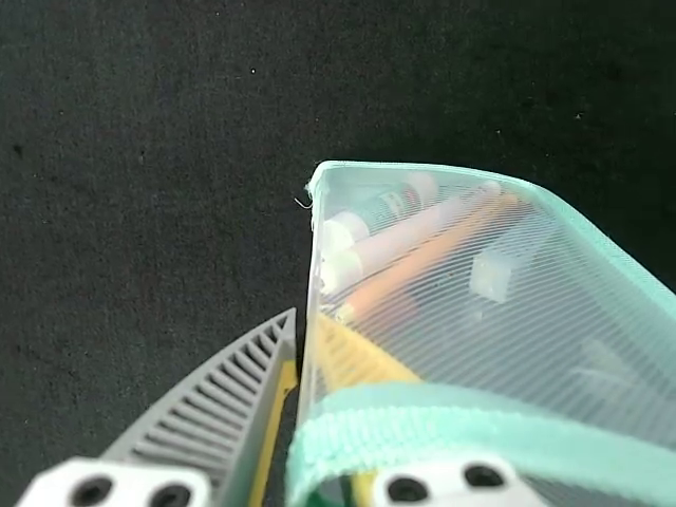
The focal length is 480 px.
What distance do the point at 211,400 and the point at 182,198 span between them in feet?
0.537

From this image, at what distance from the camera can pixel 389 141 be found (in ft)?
0.769

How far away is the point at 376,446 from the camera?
0.082m

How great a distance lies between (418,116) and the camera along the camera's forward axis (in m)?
0.232

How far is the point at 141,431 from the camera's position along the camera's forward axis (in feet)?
0.298

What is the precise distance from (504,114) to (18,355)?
28.6 centimetres

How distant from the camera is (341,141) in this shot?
235 mm

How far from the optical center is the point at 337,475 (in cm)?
8.1

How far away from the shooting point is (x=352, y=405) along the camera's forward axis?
0.091 metres

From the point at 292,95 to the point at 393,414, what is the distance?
17.9cm

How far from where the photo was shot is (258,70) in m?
0.228

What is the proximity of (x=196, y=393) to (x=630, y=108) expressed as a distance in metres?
0.235

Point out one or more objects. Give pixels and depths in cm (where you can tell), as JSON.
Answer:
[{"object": "pouch", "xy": [528, 318]}, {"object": "orange pencil", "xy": [423, 265], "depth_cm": 20.5}, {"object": "small eraser", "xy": [491, 273], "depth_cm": 20.8}]

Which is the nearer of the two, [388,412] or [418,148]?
[388,412]

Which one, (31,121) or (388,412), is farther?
(31,121)

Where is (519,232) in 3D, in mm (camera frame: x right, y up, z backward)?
(86, 6, -216)

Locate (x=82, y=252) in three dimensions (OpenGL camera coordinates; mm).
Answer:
(-127, -3, -252)

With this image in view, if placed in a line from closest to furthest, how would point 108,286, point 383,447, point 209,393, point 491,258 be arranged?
1. point 383,447
2. point 209,393
3. point 491,258
4. point 108,286
